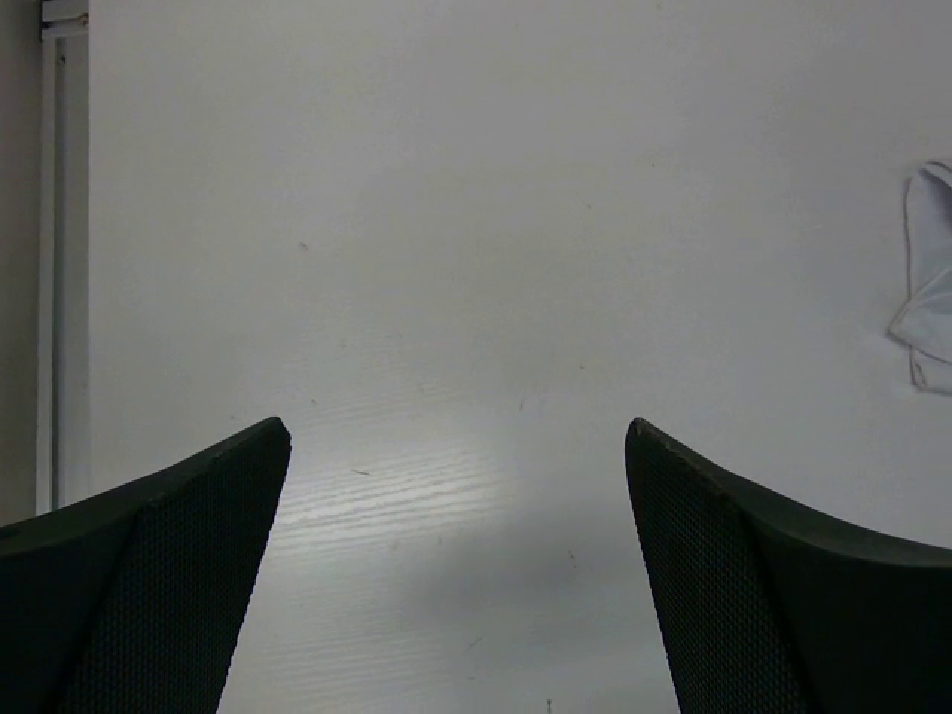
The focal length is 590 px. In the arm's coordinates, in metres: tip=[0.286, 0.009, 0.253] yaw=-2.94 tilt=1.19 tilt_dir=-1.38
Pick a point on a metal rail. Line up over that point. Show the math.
Metal rail: pixel (60, 268)
Where the gripper would land: (457, 502)
Gap right in the image ≈ -0.298 m
Gap up in the image ≈ 0.164 m
Image right, in the arm's axes = (cos(yaw), sin(yaw)) = (cos(-2.94), sin(-2.94)) = (-0.980, -0.200)
Image up, in the arm's axes = (-sin(yaw), cos(yaw)) = (0.200, -0.980)
Move = gap right × image right + gap up × image up = -0.298 × (-0.980, -0.200) + 0.164 × (0.200, -0.980) = (0.325, -0.101) m
Goal = tip + move = (0.286, 0.009) + (0.325, -0.101) = (0.611, -0.092) m
Length of the move = √(0.325² + (-0.101)²) = 0.340 m
Lined up to begin with (within 0.02 m)? 0.340 ≥ 0.02, so no
